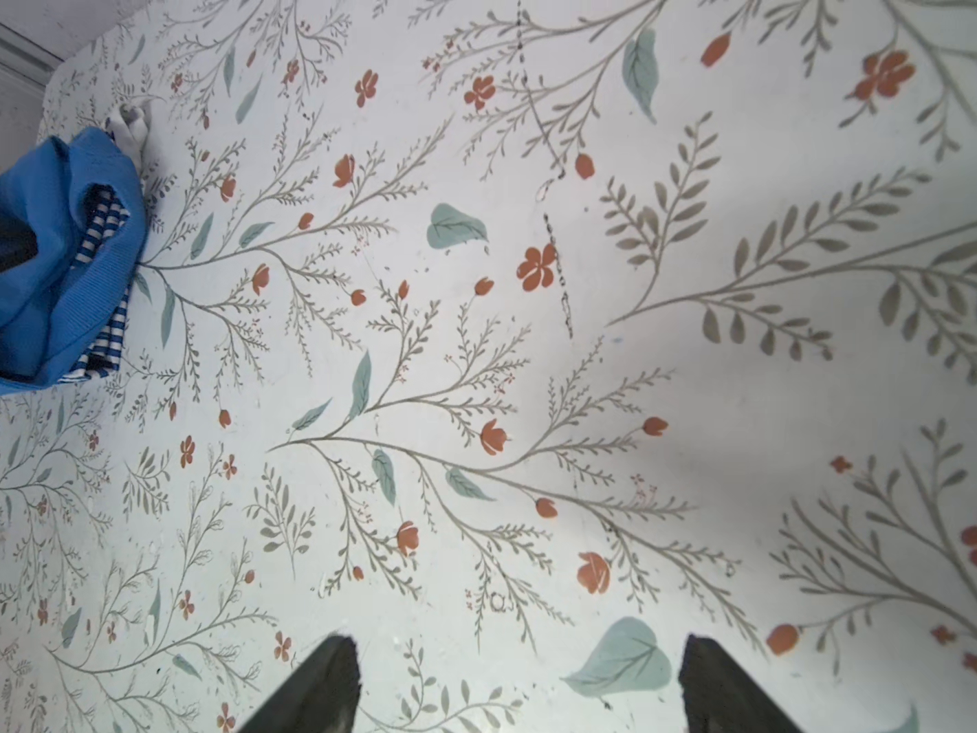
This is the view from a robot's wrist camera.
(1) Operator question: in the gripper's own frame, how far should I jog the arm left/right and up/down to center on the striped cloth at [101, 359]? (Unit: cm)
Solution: left by 29 cm / down by 3 cm
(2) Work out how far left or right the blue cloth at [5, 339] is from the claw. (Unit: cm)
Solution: left by 33 cm
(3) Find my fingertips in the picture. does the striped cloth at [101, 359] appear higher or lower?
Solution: higher
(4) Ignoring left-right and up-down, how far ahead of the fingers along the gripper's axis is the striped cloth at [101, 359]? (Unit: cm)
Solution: around 24 cm
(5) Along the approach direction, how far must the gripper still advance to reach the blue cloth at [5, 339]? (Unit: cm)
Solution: around 23 cm
